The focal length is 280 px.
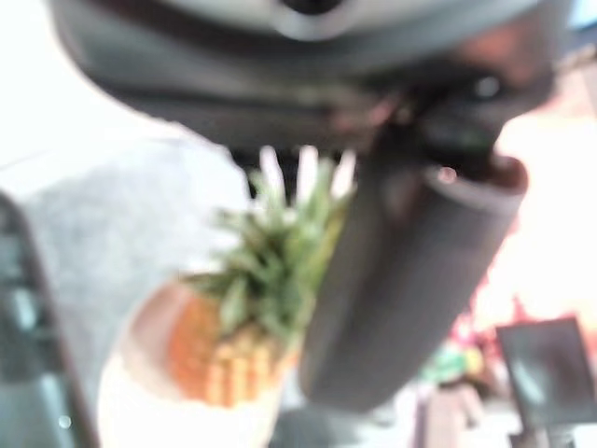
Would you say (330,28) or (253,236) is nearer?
(330,28)

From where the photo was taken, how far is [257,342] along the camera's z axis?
0.137 meters

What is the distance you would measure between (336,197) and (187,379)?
0.334ft

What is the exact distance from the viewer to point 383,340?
0.195 ft

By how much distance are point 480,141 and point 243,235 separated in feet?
0.303

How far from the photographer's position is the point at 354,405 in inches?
2.91

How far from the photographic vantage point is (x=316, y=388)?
0.242 feet

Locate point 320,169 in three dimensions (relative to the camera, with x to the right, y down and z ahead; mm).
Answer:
(3, -25, 110)

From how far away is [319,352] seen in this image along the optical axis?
0.070 m

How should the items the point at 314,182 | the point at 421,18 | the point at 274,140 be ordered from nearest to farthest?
the point at 421,18 → the point at 274,140 → the point at 314,182

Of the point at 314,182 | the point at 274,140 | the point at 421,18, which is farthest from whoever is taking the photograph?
the point at 314,182

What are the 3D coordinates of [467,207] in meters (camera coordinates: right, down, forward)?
(0.022, -0.004, 0.041)

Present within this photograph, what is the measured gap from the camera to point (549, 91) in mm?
43

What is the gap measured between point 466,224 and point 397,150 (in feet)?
0.055

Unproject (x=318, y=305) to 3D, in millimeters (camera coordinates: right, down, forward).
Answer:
(1, 19, 74)

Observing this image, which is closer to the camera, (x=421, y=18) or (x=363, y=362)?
(x=421, y=18)

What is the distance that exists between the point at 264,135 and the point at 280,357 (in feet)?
0.374

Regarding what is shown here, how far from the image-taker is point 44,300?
18.3 cm

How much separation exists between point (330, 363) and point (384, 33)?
0.220 feet

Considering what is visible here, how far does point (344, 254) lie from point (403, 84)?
35 millimetres

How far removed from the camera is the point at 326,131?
5.7 cm

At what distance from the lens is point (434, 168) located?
0.145 feet

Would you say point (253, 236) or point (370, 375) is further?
point (253, 236)
